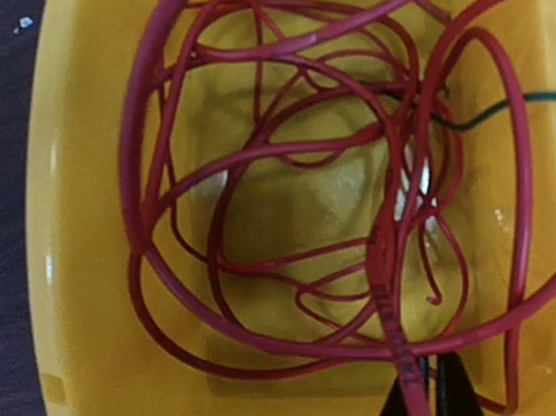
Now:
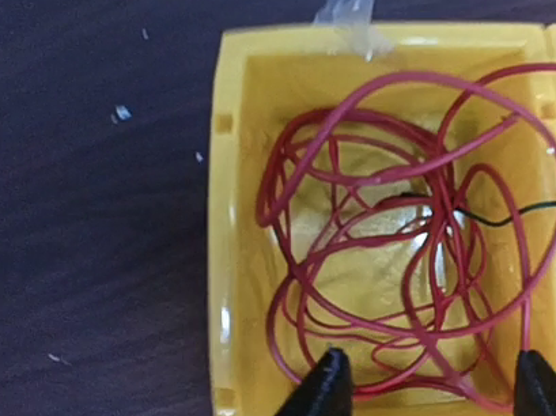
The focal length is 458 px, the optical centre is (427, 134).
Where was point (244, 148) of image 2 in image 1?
[89, 16]
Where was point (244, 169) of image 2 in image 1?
[86, 45]
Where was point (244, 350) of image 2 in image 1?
[79, 318]
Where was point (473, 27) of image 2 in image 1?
out of view
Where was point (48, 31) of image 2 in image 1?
out of view
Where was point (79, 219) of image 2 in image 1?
out of view
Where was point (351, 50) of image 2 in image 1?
out of view
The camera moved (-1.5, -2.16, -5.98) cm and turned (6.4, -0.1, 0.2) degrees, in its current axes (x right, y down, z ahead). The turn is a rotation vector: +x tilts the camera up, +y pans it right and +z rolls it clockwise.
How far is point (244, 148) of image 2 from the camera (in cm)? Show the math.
In image 1: (89, 16)
Lens distortion: too large to triangulate
Depth ≈ 14.4 cm
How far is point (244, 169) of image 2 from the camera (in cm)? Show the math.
In image 1: (86, 45)
Lens distortion: too large to triangulate
Depth ≈ 14.3 cm
